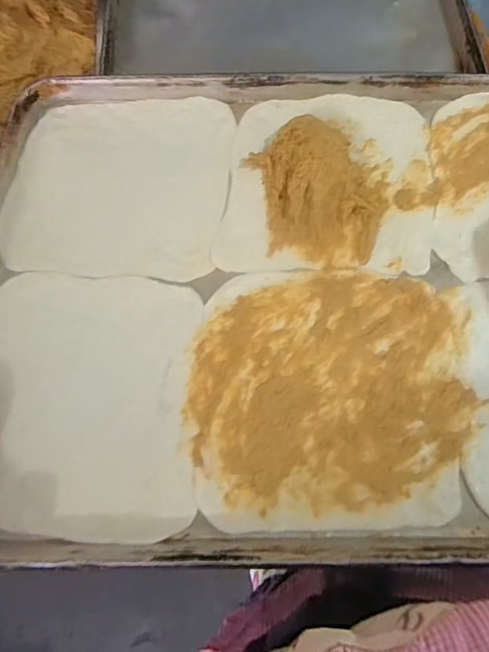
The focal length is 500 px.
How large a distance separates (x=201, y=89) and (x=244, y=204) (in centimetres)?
13.5

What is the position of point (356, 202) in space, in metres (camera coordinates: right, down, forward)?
(0.102, -0.111, 0.413)

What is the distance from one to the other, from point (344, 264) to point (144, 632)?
3.951 feet

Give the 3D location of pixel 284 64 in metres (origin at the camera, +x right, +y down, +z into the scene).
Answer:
(0.048, -0.300, 0.518)

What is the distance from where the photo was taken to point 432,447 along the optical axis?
383 millimetres

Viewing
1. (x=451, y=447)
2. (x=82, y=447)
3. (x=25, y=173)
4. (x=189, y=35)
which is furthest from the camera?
(x=189, y=35)

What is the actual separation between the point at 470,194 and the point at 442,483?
9.57 inches

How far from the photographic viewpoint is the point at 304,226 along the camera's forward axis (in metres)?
0.422

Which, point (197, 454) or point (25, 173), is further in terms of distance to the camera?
point (25, 173)

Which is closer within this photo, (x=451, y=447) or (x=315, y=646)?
(x=315, y=646)

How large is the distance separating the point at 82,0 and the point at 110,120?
279mm

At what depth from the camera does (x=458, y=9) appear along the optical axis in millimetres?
472

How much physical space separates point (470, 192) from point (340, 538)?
30.1 centimetres

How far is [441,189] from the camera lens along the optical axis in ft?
1.371

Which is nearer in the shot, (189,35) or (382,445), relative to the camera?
(382,445)

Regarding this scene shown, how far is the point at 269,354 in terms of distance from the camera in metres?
0.417

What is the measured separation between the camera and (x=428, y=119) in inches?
17.03

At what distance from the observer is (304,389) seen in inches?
16.02

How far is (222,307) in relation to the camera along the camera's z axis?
1.408ft

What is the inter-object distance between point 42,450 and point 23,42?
0.473 meters

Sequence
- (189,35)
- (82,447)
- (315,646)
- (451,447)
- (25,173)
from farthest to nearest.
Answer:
(189,35) → (25,173) → (82,447) → (451,447) → (315,646)

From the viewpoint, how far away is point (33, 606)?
1.352m

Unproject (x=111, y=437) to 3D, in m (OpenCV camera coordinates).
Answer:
(-0.093, 0.076, 0.425)
